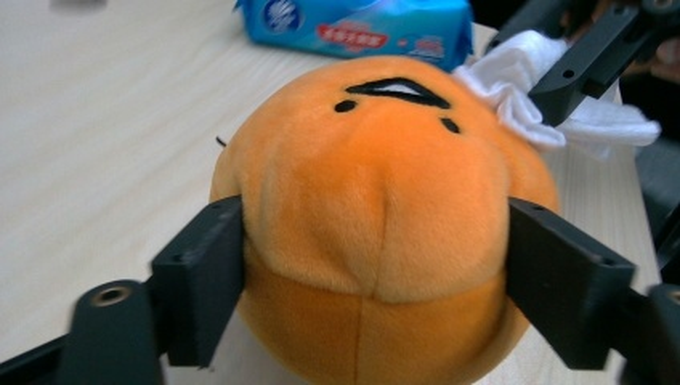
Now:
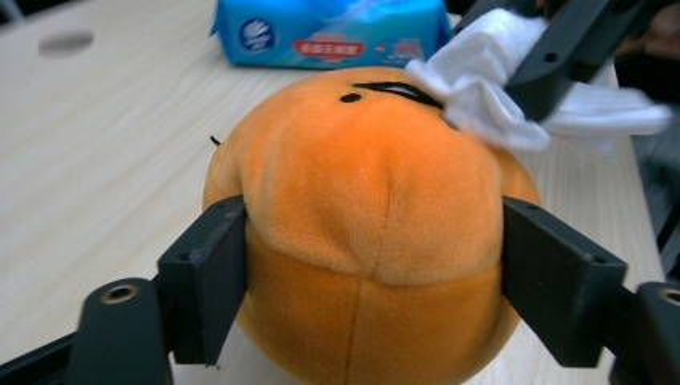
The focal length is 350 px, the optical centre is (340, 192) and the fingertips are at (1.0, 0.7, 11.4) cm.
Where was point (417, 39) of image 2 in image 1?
[440, 38]
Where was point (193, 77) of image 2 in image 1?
[213, 49]
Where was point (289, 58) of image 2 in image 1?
[311, 42]
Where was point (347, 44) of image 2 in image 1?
[370, 34]
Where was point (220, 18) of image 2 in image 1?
out of view
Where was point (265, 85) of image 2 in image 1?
[285, 66]
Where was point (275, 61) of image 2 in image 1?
[296, 43]
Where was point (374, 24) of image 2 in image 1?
[399, 18]
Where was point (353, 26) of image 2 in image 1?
[379, 17]
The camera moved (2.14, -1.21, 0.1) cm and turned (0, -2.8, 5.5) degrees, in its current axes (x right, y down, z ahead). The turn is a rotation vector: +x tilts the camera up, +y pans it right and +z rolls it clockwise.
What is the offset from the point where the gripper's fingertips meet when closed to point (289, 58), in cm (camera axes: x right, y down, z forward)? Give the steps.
Same point in image 1: (311, 42)
Lens distortion: small
Without the rotation = (311, 42) rotated by (0, 2.8, -5.5) degrees = (314, 45)
Shift in x = 314 - 289 = 25 px
Pixels from centre = 314 - 340 = -26 px
Depth = (focal length · move right - pixels from centre · move ahead) / shift = (350 · 2.14 - (-26) · 0.1) / 25 = (749 - (-2.6)) / 25 = 751.6 / 25 = 30.1 cm
Right of the camera = (x - centre x) · depth / focal length = (289 - 340) · 30.1 / 350 = -4.4 cm
Down from the camera = (y - centre y) · depth / focal length = (58 - 192) · 30.1 / 350 = -11.5 cm
Offset = (right, down, depth) - fingertips = (-4.4, -11.5, 30.1) - (1.0, 0.7, 11.4) = (-5.4, -12.2, 18.7) cm
Between the fingers? no
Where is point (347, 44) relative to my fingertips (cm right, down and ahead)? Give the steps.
Same point in image 1: (370, 34)
Lens distortion: small
Without the rotation = (370, 34) rotated by (0, 2.8, -5.5) degrees = (372, 30)
Shift in x = 372 - 347 = 25 px
Pixels from centre = 372 - 340 = 32 px
Depth = (focal length · move right - pixels from centre · move ahead) / shift = (350 · 2.14 - 32 · 0.1) / 25 = (749 - 3.2) / 25 = 745.8 / 25 = 29.8 cm
Right of the camera ≈ 0.6 cm
Down from the camera ≈ -12.8 cm
Offset = (right, down, depth) - fingertips = (0.6, -12.8, 29.8) - (1.0, 0.7, 11.4) = (-0.4, -13.5, 18.4) cm
Between the fingers? no
